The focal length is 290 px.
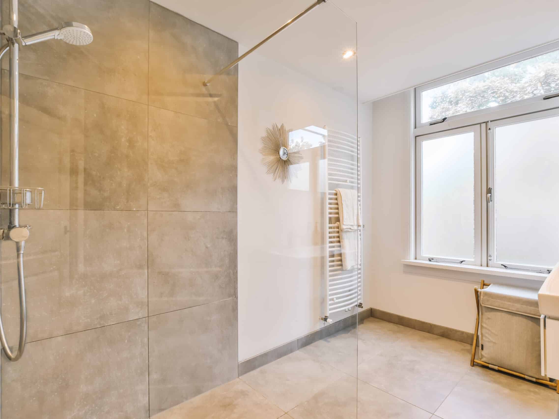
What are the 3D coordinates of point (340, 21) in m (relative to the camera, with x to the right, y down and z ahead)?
(0.33, -1.02, 1.58)

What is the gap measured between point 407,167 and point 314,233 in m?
1.76

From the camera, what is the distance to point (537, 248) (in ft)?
7.37

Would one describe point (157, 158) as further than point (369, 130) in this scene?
No

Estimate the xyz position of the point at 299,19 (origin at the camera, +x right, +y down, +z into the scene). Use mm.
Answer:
(103, -969, 1484)

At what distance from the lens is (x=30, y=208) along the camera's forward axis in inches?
50.1

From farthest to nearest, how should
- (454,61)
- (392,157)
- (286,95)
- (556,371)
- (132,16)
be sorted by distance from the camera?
1. (392,157)
2. (454,61)
3. (286,95)
4. (132,16)
5. (556,371)

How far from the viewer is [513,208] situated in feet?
7.77

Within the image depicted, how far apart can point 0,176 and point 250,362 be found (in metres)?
1.71

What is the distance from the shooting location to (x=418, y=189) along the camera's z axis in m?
2.95

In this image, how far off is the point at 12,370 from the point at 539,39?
3459 millimetres

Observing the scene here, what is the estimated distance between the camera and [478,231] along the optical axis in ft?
8.37

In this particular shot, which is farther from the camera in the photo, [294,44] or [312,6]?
[294,44]

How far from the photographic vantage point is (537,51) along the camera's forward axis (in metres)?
2.25

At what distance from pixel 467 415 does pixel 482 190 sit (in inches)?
69.2

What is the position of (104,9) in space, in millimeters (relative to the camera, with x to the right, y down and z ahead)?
(-864, -992, 1456)

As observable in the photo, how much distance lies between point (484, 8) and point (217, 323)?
2.46m

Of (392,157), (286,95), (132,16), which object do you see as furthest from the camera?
(392,157)

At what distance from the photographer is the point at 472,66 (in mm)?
2310

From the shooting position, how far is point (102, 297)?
4.83 feet

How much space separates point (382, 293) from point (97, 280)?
2.69 m

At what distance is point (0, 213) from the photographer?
1.07 m

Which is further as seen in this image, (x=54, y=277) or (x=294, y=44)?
(x=294, y=44)
